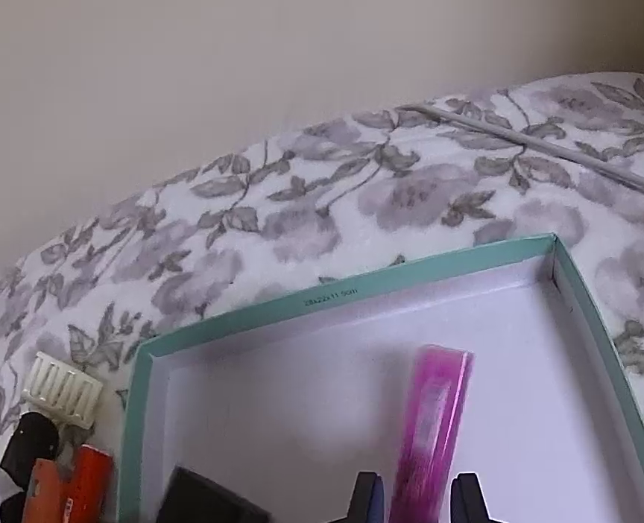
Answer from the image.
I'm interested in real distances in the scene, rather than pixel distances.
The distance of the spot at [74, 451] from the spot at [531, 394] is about 280 mm.
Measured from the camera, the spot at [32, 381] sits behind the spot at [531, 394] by 57 mm.
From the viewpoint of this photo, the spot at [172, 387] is 253 mm away.
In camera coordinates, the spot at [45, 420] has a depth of 260 mm.
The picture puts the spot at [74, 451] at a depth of 257 mm.
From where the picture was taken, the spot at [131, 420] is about 216 mm away.
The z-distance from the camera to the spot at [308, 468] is 193 mm.
